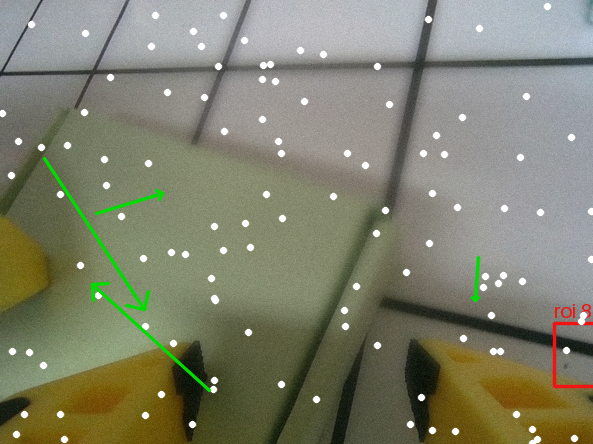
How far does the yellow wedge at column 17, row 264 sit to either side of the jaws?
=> Close to 9.1 centimetres left.
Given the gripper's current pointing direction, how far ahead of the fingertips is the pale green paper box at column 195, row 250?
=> About 3.0 centimetres, forward only.
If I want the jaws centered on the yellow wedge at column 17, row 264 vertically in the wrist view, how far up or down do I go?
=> Estimate: 1.0 centimetres up.
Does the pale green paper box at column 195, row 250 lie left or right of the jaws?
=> Left, that's it.
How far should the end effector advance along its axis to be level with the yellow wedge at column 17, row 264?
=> It's 3.0 centimetres.
